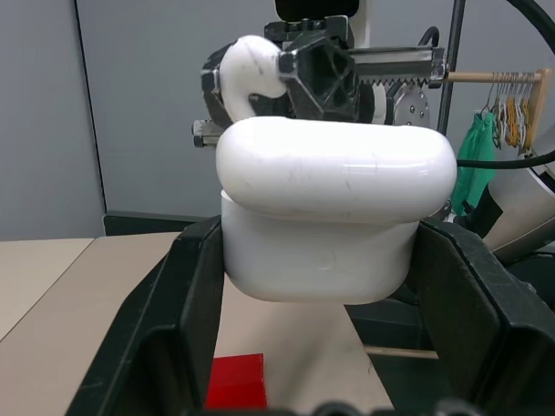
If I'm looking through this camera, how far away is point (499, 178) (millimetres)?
304 mm
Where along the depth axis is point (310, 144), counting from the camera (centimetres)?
7.1 cm
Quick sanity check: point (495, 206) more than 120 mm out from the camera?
Yes
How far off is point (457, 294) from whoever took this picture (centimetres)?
6.9 cm
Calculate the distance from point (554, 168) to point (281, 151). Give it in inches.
11.4 in
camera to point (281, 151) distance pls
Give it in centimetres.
7.0 cm
